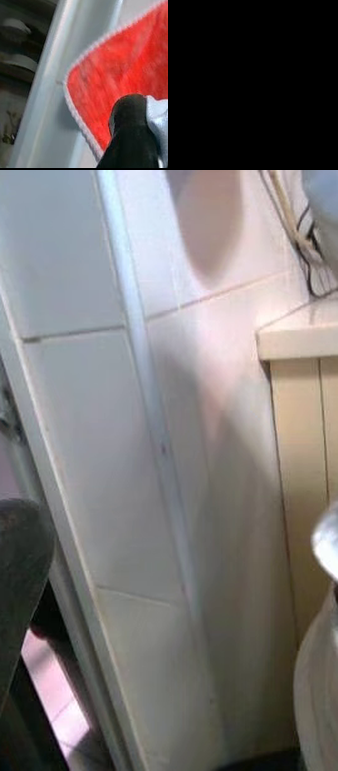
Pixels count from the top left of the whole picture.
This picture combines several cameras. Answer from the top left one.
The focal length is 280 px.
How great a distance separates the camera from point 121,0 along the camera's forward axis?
0.49 meters

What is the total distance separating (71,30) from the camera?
0.53 m

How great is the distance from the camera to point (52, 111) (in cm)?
48.8

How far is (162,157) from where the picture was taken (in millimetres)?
64

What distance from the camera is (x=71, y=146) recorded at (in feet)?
1.37

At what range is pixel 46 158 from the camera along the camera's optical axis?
1.515 feet

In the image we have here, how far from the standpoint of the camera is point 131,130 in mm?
67

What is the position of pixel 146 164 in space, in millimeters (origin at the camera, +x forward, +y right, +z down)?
(58, 13, 17)

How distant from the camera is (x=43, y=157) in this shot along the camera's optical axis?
0.47m

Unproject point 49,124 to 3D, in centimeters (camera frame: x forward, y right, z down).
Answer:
(48.4, -5.7, 6.8)
